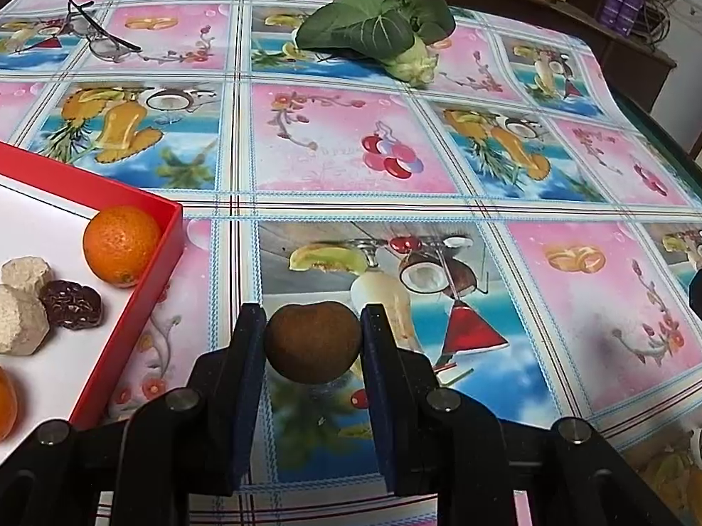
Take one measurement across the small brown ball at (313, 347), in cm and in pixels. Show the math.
Actual size: about 2.1 cm
Endpoints: (313, 303), (313, 384)
Apparent size = 384 - 303 = 81 px
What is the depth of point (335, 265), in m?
0.20
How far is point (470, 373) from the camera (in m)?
0.16
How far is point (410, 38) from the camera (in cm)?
33.2
